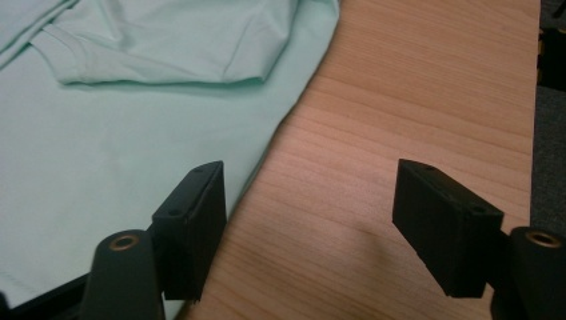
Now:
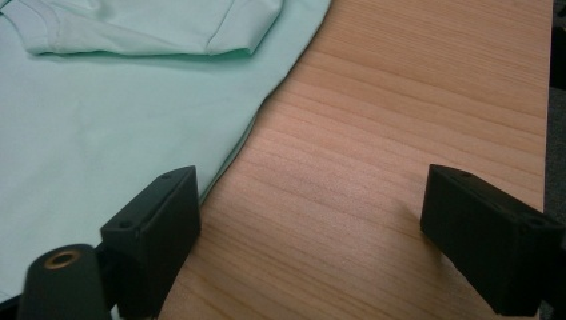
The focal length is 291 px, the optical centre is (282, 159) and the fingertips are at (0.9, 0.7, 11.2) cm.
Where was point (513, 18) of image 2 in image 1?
[502, 41]
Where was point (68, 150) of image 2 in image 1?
[101, 173]
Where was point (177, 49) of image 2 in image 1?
[196, 78]
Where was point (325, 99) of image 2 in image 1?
[332, 123]
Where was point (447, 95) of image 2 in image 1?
[443, 117]
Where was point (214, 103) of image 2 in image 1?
[232, 128]
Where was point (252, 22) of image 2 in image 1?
[264, 51]
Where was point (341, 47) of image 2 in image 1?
[345, 72]
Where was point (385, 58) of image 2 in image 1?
[385, 82]
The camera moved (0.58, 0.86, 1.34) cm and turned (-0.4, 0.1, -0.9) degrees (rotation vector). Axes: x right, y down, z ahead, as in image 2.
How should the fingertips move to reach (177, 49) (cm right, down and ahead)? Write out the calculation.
Same point in image 1: (196, 78)
Lens distortion: small
With the camera's turn undone = (196, 78) rotated by (0.4, -0.1, 0.9) degrees = (197, 74)
Parallax in y = 74 - 49 = 25 px
Pixels from centre = 74 - 159 = -85 px
Depth = (focal length * move down - pixels from centre * move ahead) / parallax = (291 * 0.86 - (-85) * 1.34) / 25 = (250.26 - (-113.9)) / 25 = 364.16 / 25 = 14.6 cm
Right of the camera = (x - centre x) * depth / focal length = (177 - 282) * 14.6 / 291 = -5.3 cm
Down from the camera = (y - centre y) * depth / focal length = (49 - 159) * 14.6 / 291 = -5.5 cm
From the fingertips = (right, down, depth) - fingertips = (-5.3, -5.5, 14.6) - (0.9, 0.7, 11.2) = (-6.2, -6.2, 3.4) cm
Between the fingers? no
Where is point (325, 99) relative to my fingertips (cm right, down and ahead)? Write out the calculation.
Same point in image 1: (332, 123)
Lens distortion: small
With the camera's turn undone = (332, 123) rotated by (0.4, -0.1, 0.9) degrees = (332, 122)
Parallax in y = 122 - 99 = 23 px
Pixels from centre = 122 - 159 = -37 px
Depth = (focal length * move down - pixels from centre * move ahead) / parallax = (291 * 0.86 - (-37) * 1.34) / 23 = (250.26 - (-49.58)) / 23 = 299.84 / 23 = 13.0 cm
Right of the camera = (x - centre x) * depth / focal length = (325 - 282) * 13.0 / 291 = 1.9 cm
Down from the camera = (y - centre y) * depth / focal length = (99 - 159) * 13.0 / 291 = -2.7 cm
From the fingertips = (right, down, depth) - fingertips = (1.9, -2.7, 13.0) - (0.9, 0.7, 11.2) = (1.0, -3.4, 1.8) cm
Between the fingers? no
